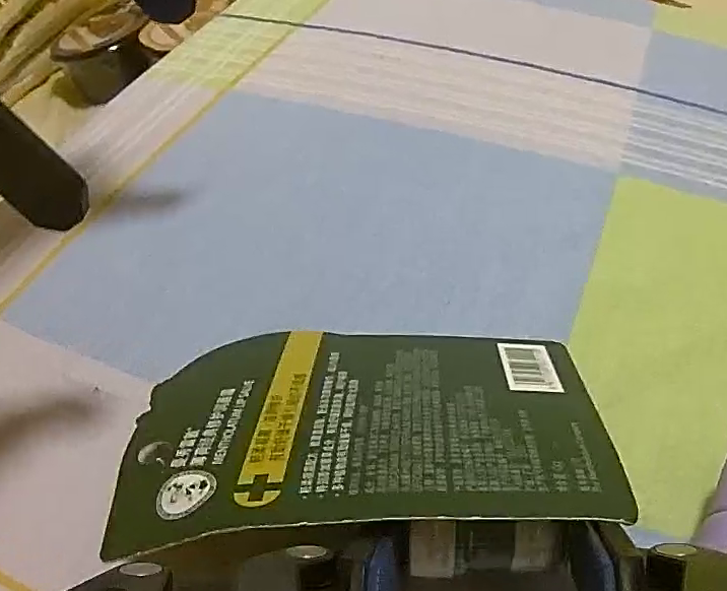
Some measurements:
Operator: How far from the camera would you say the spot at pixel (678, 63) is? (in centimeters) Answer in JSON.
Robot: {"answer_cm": 33.0}
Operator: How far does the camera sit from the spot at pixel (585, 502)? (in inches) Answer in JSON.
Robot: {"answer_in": 4.4}
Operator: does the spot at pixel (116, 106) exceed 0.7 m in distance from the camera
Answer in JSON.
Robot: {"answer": false}
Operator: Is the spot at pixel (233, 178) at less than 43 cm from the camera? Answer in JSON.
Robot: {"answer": true}
